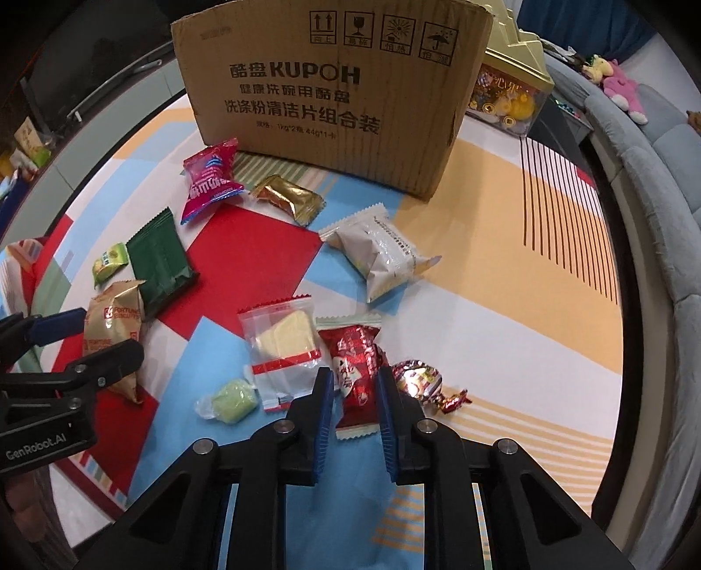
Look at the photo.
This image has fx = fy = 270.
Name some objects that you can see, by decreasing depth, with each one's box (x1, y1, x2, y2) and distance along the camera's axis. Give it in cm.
- dark green snack packet: [126, 208, 199, 321], 16.3 cm
- white snack packet: [319, 203, 441, 303], 14.8 cm
- clear plastic snack packet: [239, 295, 322, 411], 14.0 cm
- green wrapped candy: [195, 379, 258, 424], 13.1 cm

